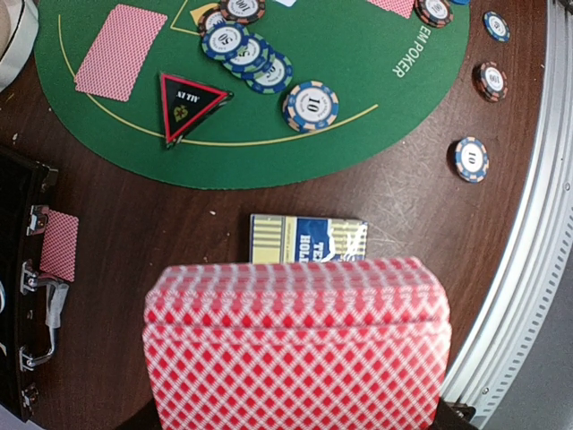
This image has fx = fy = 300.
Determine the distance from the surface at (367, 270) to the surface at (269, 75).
approximately 21.0 cm
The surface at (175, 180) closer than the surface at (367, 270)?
no
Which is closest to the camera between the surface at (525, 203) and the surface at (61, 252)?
the surface at (61, 252)
